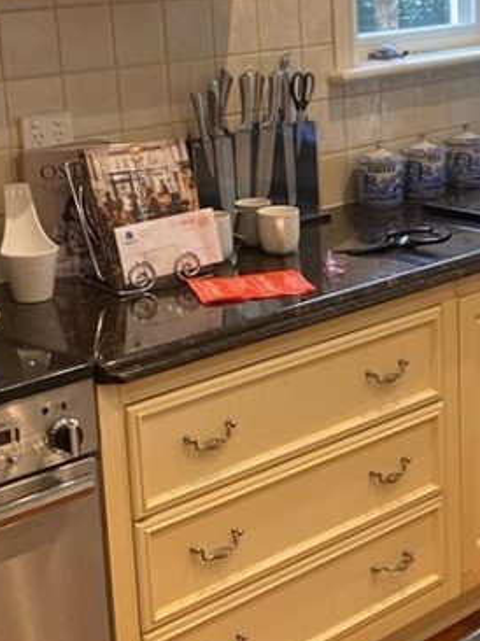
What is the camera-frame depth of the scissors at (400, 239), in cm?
287.6
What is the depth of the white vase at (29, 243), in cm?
251.4
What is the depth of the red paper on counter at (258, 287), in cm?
253.9
